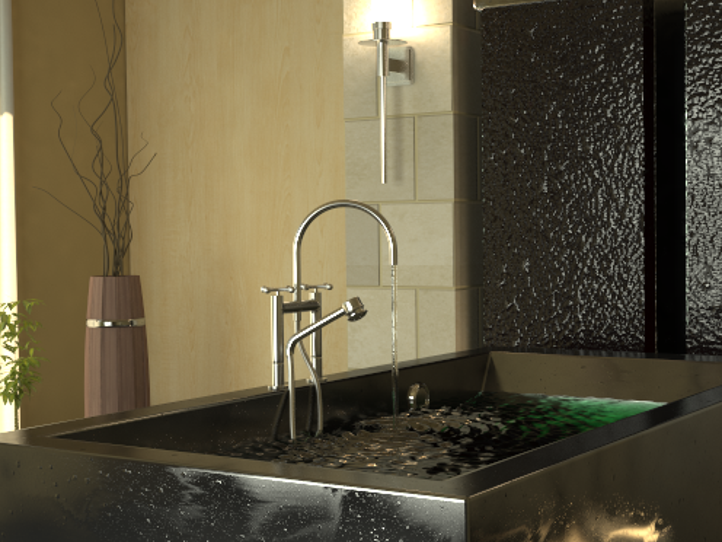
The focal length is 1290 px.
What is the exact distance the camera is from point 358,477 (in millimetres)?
1998

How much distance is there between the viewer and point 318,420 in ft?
10.5

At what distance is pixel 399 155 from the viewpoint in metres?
4.66

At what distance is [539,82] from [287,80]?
1.32 meters

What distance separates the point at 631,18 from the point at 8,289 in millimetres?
2664

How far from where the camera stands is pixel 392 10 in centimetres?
455

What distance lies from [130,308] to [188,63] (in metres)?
1.37

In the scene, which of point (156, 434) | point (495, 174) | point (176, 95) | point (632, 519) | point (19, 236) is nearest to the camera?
point (632, 519)

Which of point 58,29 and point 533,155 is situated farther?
point 58,29

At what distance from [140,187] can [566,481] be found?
396 centimetres

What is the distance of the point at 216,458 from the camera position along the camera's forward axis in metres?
2.18

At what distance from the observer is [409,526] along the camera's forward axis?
1890mm

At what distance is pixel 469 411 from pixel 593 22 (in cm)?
149

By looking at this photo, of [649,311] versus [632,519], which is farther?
[649,311]

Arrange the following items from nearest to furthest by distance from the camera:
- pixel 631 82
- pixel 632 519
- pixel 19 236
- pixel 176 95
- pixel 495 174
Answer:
pixel 632 519
pixel 631 82
pixel 495 174
pixel 19 236
pixel 176 95

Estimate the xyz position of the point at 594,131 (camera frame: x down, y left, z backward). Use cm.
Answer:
(-46, -77, -427)

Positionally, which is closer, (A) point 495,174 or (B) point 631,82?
(B) point 631,82

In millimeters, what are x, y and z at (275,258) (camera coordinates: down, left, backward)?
(-51, 356, -5390)

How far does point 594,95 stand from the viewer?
168 inches

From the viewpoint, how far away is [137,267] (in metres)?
5.82

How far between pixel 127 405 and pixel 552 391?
167cm

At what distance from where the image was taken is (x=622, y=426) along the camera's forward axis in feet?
8.13

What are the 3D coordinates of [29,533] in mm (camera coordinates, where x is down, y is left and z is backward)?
(476, 600, -2328)
